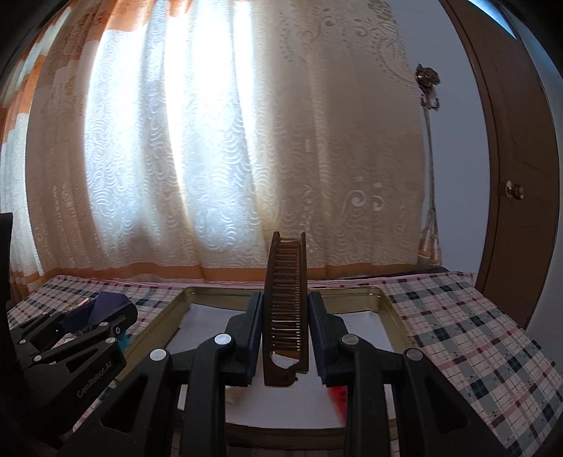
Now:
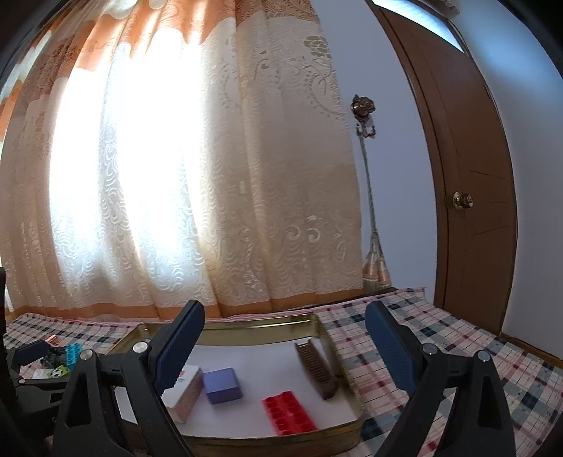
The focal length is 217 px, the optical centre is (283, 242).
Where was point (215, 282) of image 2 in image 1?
[270, 243]
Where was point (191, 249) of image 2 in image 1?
[247, 208]
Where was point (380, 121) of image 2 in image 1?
[443, 94]
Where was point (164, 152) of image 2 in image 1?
[220, 104]
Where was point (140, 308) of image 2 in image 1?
[184, 268]
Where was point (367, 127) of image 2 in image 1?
[430, 98]
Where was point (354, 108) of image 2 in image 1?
[418, 77]
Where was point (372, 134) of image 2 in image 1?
[435, 107]
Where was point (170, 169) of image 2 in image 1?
[226, 122]
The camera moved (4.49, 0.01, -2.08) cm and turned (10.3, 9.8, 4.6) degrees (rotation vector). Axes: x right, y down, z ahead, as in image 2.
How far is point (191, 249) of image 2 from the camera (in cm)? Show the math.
In image 1: (247, 208)
Lens distortion: too large to triangulate
Depth ≈ 37.7 cm
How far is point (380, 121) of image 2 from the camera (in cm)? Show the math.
In image 1: (443, 94)
Lens distortion: too large to triangulate
Depth ≈ 48.4 cm
